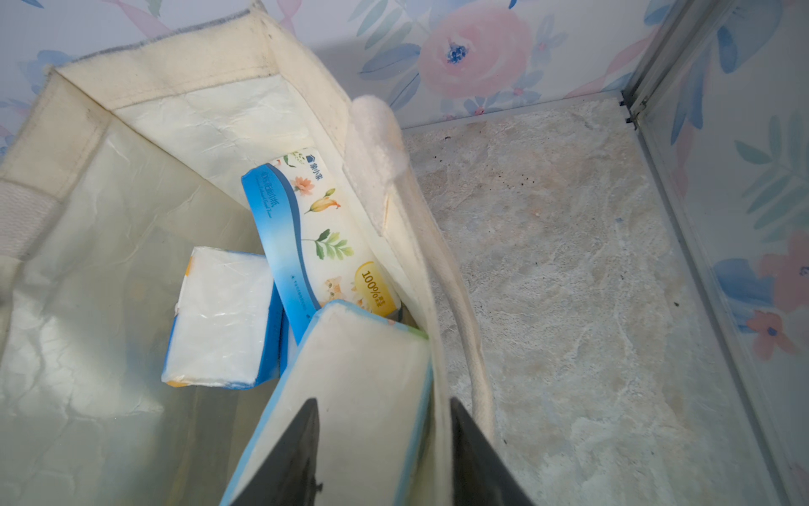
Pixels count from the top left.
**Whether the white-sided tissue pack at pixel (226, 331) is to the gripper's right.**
no

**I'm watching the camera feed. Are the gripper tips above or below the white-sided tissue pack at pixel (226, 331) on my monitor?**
In the photo, the gripper tips are below the white-sided tissue pack at pixel (226, 331).

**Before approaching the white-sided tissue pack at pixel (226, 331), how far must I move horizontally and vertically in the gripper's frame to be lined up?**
Aligning the claw with the white-sided tissue pack at pixel (226, 331) in the gripper frame takes 0.119 m to the left and 0.052 m down.

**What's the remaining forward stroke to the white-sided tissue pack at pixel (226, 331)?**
Along the gripper's pointing direction, the white-sided tissue pack at pixel (226, 331) lies ahead of the fingertips by 0.098 m.

